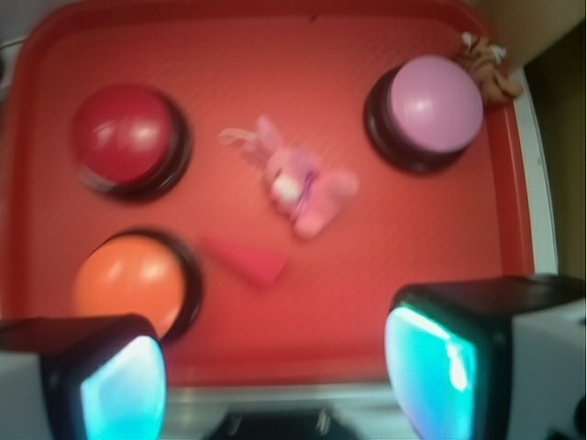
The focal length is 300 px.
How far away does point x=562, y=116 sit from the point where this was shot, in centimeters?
24.1 cm
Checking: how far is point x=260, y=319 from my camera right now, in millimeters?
221 mm
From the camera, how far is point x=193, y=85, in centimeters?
23.6 cm
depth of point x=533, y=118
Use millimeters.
251 mm
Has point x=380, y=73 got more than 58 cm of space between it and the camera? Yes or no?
no
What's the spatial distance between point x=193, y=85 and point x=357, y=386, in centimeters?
26.1 cm
